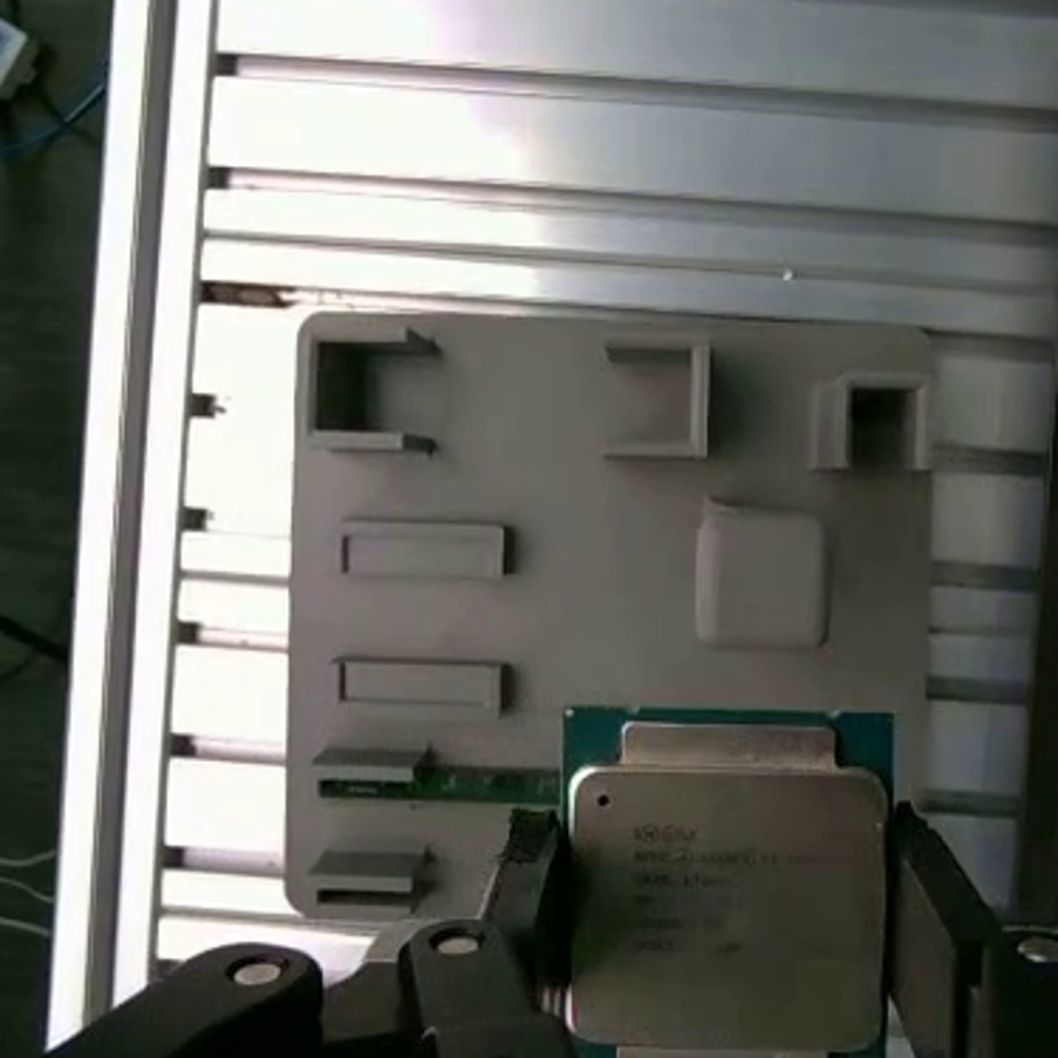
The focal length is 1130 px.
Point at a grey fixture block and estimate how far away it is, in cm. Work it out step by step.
Location: (374, 547)
Endpoints: (343, 548), (504, 553)
Size in the image = sqrt((504 - 343)**2 + (553 - 548)**2) = 161 px
Physical size ~ 5.4 cm
Depth = focal length * physical size / size in the image = 1130 * 5.4 / 161 = 37.9 cm
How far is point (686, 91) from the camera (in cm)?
38.7
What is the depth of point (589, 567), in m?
0.382
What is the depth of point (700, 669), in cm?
38.3
